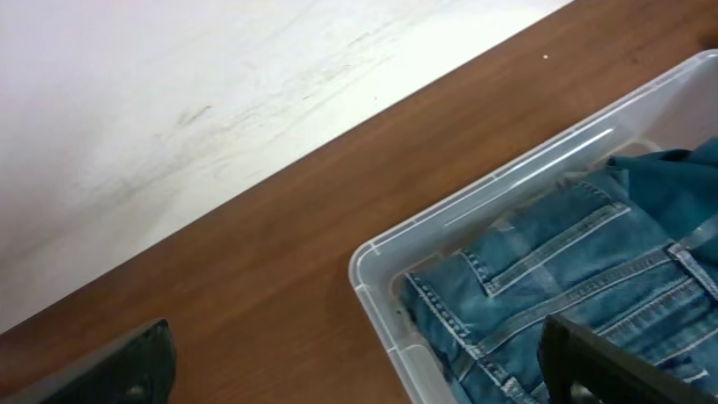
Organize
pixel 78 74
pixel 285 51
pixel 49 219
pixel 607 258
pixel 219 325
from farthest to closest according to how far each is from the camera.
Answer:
pixel 219 325 > pixel 49 219 > pixel 285 51 > pixel 607 258 > pixel 78 74

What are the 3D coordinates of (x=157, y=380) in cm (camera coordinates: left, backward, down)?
(4.7, -8.7, 4.2)

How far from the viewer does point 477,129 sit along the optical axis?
1.631 feet

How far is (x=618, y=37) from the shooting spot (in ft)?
1.63

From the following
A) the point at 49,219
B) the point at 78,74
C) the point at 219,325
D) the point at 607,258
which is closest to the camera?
the point at 78,74

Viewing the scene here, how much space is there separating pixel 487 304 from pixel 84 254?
49.5cm

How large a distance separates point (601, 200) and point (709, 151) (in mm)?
106

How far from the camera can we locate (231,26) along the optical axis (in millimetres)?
318

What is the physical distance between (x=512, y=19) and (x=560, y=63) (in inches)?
3.47

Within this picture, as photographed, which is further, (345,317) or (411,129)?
(411,129)

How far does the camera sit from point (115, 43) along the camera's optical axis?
28.5 cm

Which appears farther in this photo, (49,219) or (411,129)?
(411,129)

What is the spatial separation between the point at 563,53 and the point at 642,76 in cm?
9.8

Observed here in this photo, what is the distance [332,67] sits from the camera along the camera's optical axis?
416 mm

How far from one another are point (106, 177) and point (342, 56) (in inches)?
11.05

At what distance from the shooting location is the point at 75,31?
0.27 metres

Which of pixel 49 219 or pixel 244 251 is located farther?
pixel 244 251

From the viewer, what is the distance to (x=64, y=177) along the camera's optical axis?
365 millimetres

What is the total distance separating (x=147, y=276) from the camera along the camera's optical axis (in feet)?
1.73

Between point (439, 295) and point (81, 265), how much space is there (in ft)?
1.54

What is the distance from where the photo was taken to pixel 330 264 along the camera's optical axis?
1.577 ft

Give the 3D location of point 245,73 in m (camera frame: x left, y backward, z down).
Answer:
(0.111, -0.366, -0.125)

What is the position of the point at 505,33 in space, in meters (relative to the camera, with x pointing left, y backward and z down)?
(-0.200, -0.514, -0.231)
